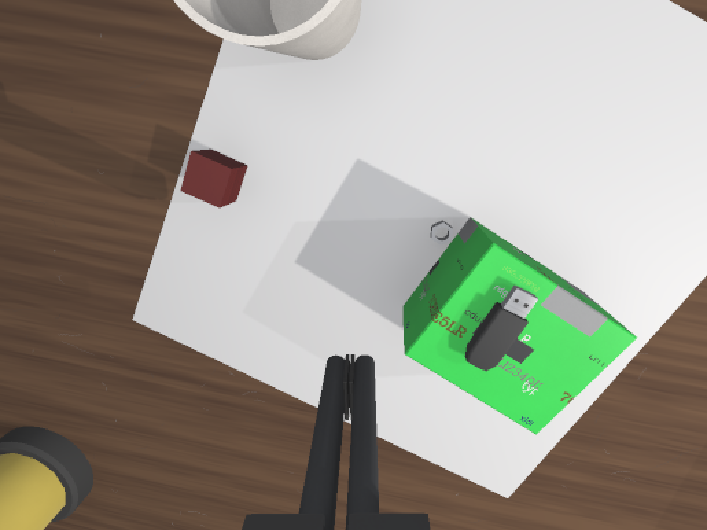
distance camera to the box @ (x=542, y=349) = 8 inches
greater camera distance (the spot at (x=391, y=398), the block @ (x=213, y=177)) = The spot at (x=391, y=398)
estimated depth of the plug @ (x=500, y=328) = 7 inches
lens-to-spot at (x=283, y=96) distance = 9 inches
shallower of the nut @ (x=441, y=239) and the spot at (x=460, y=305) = The spot at (x=460, y=305)
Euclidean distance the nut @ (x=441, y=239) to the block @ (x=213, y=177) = 6 inches
